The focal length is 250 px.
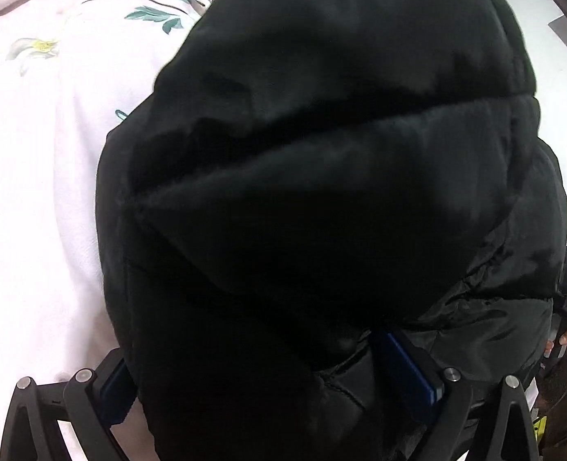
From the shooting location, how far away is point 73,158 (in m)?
0.10

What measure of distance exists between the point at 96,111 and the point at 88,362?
137 mm

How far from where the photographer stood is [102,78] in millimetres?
108

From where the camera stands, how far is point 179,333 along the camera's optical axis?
6.7 centimetres

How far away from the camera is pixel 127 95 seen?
0.353ft

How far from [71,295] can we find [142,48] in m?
0.15

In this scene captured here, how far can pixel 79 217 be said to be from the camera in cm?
9.6

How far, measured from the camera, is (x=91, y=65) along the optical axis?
0.11 meters

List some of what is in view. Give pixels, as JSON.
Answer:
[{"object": "black puffer jacket", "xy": [333, 166]}, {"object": "pink floral bed sheet", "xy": [18, 174]}]

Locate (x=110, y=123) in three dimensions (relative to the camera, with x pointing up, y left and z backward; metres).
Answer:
(0.061, 0.094, -0.106)

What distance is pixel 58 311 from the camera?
0.08 m

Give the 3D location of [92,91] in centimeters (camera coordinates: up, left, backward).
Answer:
(8.9, 11.5, -10.4)

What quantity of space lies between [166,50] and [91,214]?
0.11 m

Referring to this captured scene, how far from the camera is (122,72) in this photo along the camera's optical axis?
107 millimetres
